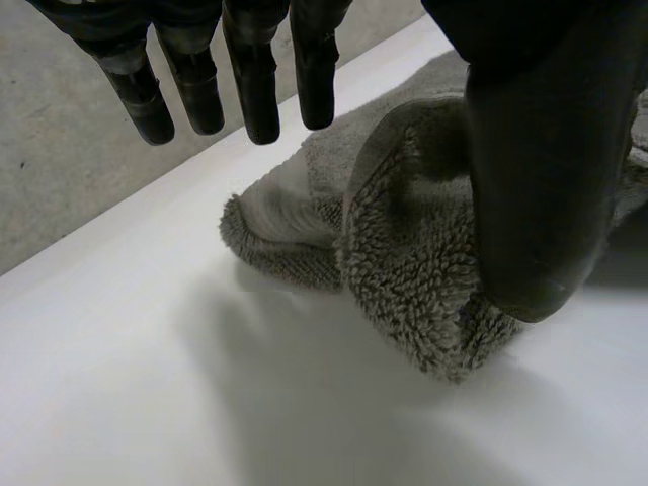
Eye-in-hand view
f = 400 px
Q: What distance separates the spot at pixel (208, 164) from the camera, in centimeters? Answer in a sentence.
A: The distance from the camera to the spot at pixel (208, 164) is 52.0 centimeters.
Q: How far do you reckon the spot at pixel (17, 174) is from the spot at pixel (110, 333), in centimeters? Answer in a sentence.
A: The real-world distance between the spot at pixel (17, 174) and the spot at pixel (110, 333) is approximately 38.1 centimeters.
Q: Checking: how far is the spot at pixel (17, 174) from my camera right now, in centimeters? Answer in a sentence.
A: The scene depth at the spot at pixel (17, 174) is 49.3 centimeters.
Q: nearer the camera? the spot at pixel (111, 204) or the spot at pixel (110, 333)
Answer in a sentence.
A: When the spot at pixel (111, 204) and the spot at pixel (110, 333) are compared by distance to the camera, the closer is the spot at pixel (110, 333).
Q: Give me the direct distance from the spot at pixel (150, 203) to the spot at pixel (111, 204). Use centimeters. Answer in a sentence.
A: The estimated distance from the spot at pixel (111, 204) to the spot at pixel (150, 203) is 12.1 centimeters.
